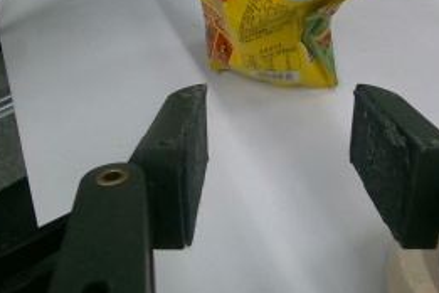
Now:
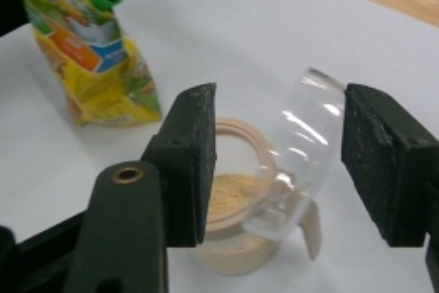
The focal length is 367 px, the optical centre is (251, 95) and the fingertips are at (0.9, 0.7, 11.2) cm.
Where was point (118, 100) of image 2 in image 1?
[292, 47]
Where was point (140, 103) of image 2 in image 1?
[315, 58]
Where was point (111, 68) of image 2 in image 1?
out of view
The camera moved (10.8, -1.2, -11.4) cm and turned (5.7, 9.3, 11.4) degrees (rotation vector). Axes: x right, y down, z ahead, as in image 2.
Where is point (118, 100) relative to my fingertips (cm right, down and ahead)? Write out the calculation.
Match in image 1: (292, 47)
Lens distortion: small
Corrected for the turn = (292, 47) rotated by (-5.7, -9.3, -11.4) degrees = (226, 83)
Parallax in x = 226 - 118 = 108 px
Pixels from centre = 226 - 251 = -25 px
Depth = (focal length · move right - pixels from centre · move ahead) / parallax = (367 · 10.8 - (-25) · (-11.4)) / 108 = (3963.6 - 285) / 108 = 3678.6 / 108 = 34.1 cm
Right of the camera = (x - centre x) · depth / focal length = (118 - 251) · 34.1 / 367 = -12.4 cm
Down from the camera = (y - centre y) · depth / focal length = (100 - 95) · 34.1 / 367 = 0.5 cm
Offset = (right, down, depth) - fingertips = (-12.4, 0.5, 34.1) - (0.9, 0.7, 11.2) = (-13.3, -0.2, 22.9) cm
If I closed now, would that point be between the fingertips? no
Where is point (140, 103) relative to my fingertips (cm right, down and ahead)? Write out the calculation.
Match in image 1: (315, 58)
Lens distortion: small
Corrected for the turn = (315, 58) rotated by (-5.7, -9.3, -11.4) degrees = (250, 89)
Parallax in x = 250 - 140 = 110 px
Pixels from centre = 250 - 251 = -1 px
Depth = (focal length · move right - pixels from centre · move ahead) / parallax = (367 · 10.8 - (-1) · (-11.4)) / 110 = (3963.6 - 11.4) / 110 = 3952.2 / 110 = 35.9 cm
Right of the camera = (x - centre x) · depth / focal length = (140 - 251) · 35.9 / 367 = -10.9 cm
Down from the camera = (y - centre y) · depth / focal length = (103 - 95) · 35.9 / 367 = 0.8 cm
Offset = (right, down, depth) - fingertips = (-10.9, 0.8, 35.9) - (0.9, 0.7, 11.2) = (-11.8, 0.1, 24.7) cm
If I closed now, would that point be between the fingertips? no
